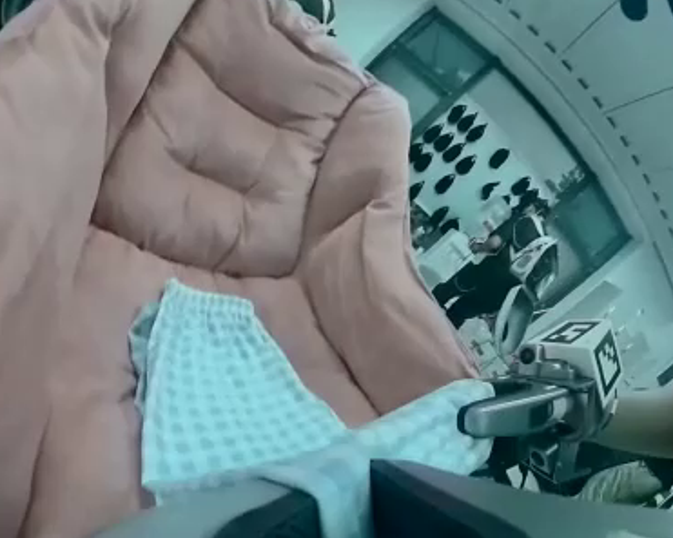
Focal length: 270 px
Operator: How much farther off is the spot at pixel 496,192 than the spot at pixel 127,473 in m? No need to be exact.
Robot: 2.65
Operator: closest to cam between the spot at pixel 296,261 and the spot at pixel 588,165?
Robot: spot at pixel 296,261
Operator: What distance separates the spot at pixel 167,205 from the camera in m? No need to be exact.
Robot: 0.38
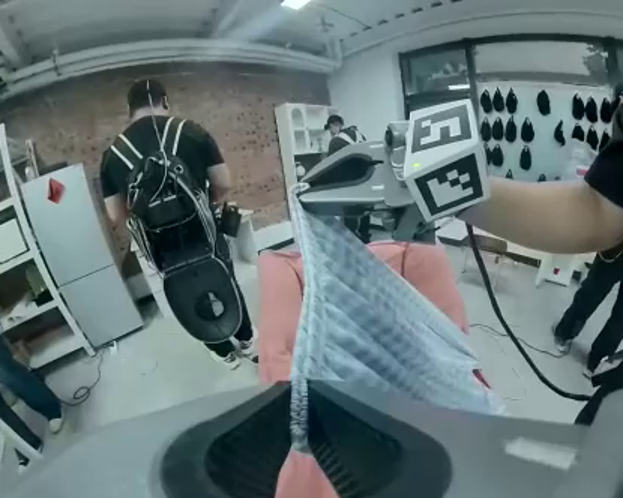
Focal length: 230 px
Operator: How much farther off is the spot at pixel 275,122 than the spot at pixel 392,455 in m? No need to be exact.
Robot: 2.72
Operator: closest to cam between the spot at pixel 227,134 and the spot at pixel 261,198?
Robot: spot at pixel 227,134
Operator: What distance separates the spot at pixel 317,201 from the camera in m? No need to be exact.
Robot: 0.24
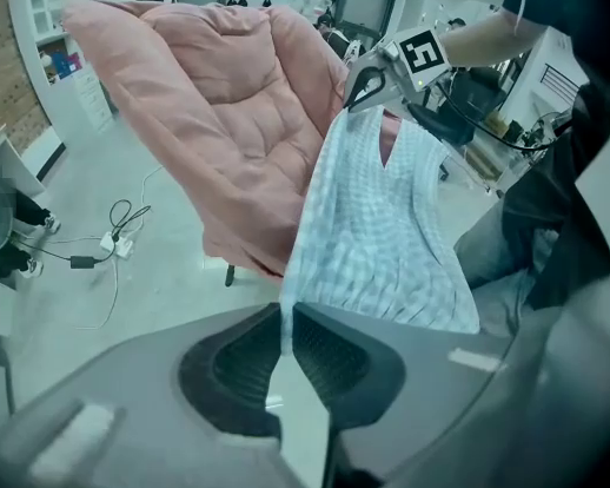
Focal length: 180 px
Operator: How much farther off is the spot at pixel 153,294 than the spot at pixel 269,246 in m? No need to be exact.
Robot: 0.44
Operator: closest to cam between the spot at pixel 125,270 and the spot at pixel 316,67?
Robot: spot at pixel 316,67
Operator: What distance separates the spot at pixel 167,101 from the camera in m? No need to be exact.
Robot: 0.09
